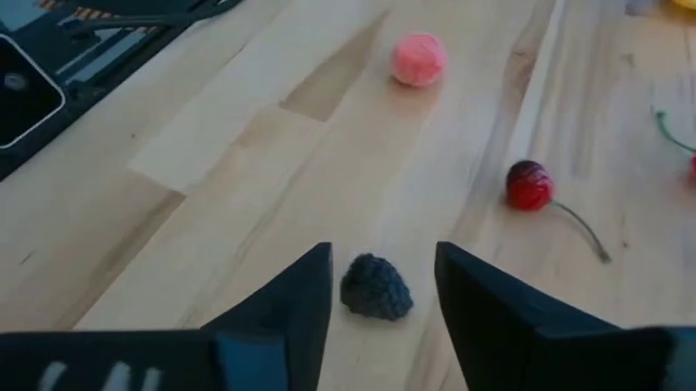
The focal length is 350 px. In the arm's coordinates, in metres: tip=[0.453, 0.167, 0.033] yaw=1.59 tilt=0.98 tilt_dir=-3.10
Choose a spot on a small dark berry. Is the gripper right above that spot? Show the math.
Small dark berry: at (375, 288)
Going straight down, the gripper lands at: (385, 280)
Gap right in the picture ~ -0.003 m
Gap up in the picture ~ -0.002 m
Picture right, in the arm's axes = (cos(yaw), sin(yaw)) = (cos(1.59), sin(1.59)) = (-0.019, 1.000)
Picture up, in the arm's axes = (-sin(yaw), cos(yaw)) = (-1.000, -0.019)
Move = gap right * picture right + gap up * picture up = -0.003 * (-0.019, 1.000) + (-0.002) * (-1.000, -0.019) = (0.002, -0.003) m
Target = tip + move = (0.453, 0.167) + (0.002, -0.003) = (0.455, 0.164) m
Distance to move = sqrt(0.002**2 + (-0.003)**2) = 0.004 m
Lined up (within 0.02 m)? 0.004 < 0.02, so yes
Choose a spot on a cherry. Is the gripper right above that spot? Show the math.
Cherry: at (527, 186)
Going straight down, the gripper lands at: (385, 280)
Gap right in the picture ~ 0.064 m
Gap up in the picture ~ 0.042 m
Picture right, in the arm's axes = (cos(yaw), sin(yaw)) = (cos(1.59), sin(1.59)) = (-0.019, 1.000)
Picture up, in the arm's axes = (-sin(yaw), cos(yaw)) = (-1.000, -0.019)
Move = gap right * picture right + gap up * picture up = 0.064 * (-0.019, 1.000) + 0.042 * (-1.000, -0.019) = (-0.043, 0.063) m
Target = tip + move = (0.453, 0.167) + (-0.043, 0.063) = (0.410, 0.230) m
Distance to move = sqrt((-0.043)**2 + 0.063**2) = 0.076 m
Lined up (within 0.02 m)? 0.076 >= 0.02, so no
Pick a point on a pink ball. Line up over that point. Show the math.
Pink ball: at (419, 58)
Going straight down, the gripper lands at: (385, 280)
Gap right in the picture ~ 0.024 m
Gap up in the picture ~ 0.119 m
Picture right, in the arm's axes = (cos(yaw), sin(yaw)) = (cos(1.59), sin(1.59)) = (-0.019, 1.000)
Picture up, in the arm's axes = (-sin(yaw), cos(yaw)) = (-1.000, -0.019)
Move = gap right * picture right + gap up * picture up = 0.024 * (-0.019, 1.000) + 0.119 * (-1.000, -0.019) = (-0.119, 0.022) m
Target = tip + move = (0.453, 0.167) + (-0.119, 0.022) = (0.334, 0.189) m
Distance to move = sqrt((-0.119)**2 + 0.022**2) = 0.121 m
Lined up before the move (within 0.02 m)? 0.121 >= 0.02, so no
